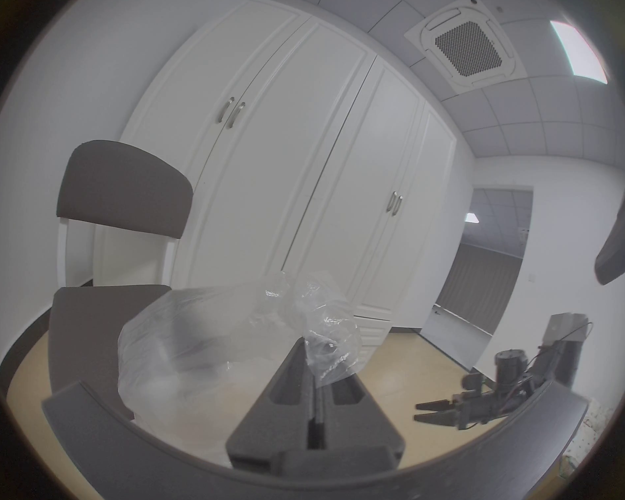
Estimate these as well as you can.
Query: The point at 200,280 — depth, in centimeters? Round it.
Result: 57 centimeters
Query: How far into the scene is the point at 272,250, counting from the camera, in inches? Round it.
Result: 25 inches
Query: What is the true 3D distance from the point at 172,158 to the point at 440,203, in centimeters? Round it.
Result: 135 centimeters
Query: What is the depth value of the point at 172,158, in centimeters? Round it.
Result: 44 centimeters
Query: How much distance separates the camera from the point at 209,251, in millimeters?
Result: 561 millimeters
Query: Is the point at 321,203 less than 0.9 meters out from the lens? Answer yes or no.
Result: Yes
